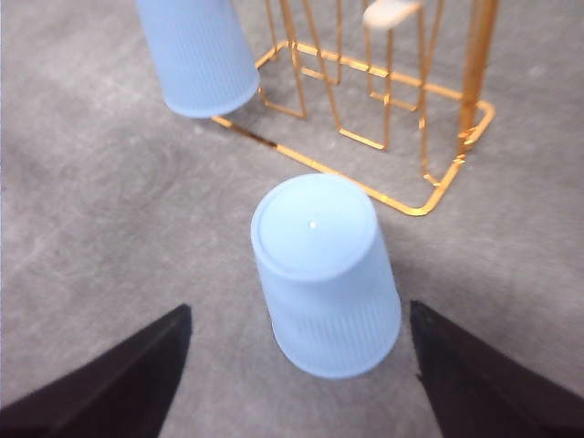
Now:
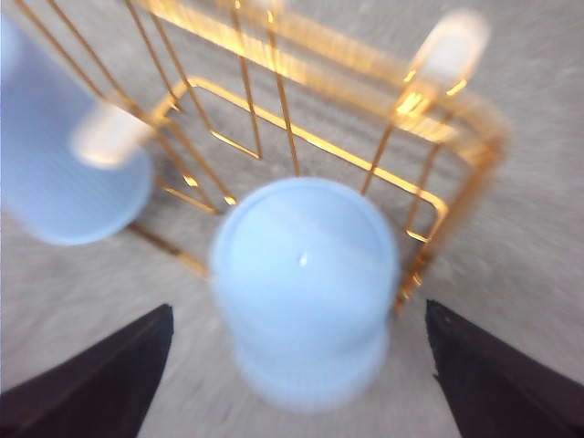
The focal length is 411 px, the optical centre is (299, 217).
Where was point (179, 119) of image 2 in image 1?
[274, 66]
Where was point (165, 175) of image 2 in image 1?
[265, 98]
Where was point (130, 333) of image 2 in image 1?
on the gripper
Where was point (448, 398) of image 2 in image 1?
on the gripper
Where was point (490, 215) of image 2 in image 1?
[531, 113]
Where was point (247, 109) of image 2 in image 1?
[329, 56]
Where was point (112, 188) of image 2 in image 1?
[239, 67]
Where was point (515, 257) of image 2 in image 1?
[554, 139]
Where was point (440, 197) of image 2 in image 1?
[488, 103]
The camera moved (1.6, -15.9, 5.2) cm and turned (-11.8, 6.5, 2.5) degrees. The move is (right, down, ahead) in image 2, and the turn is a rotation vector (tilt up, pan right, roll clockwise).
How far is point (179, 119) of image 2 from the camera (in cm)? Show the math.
Match in image 1: (274, 66)
Lens distortion: small
With the camera's turn undone = (274, 66) rotated by (11.8, -6.5, -2.5) degrees = (212, -40)
Disparity in y = -40 - 119 = -159 px
Pixels from centre = -40 - 217 = -257 px
Depth = (focal length · move down - pixels from centre · move ahead) / disparity = (411 · (-15.9) - (-257) · 5.2) / (-159) = (-6534.9 - (-1336.4)) / (-159) = -5198.5 / (-159) = 32.7 cm
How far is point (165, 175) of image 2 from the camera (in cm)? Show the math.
Match in image 1: (265, 98)
Lens distortion: small
With the camera's turn undone = (265, 98) rotated by (11.8, -6.5, -2.5) degrees = (204, -1)
Disparity in y = -1 - 175 = -176 px
Pixels from centre = -1 - 217 = -218 px
Depth = (focal length · move down - pixels from centre · move ahead) / disparity = (411 · (-15.9) - (-218) · 5.2) / (-176) = (-6534.9 - (-1133.6)) / (-176) = -5401.3 / (-176) = 30.7 cm
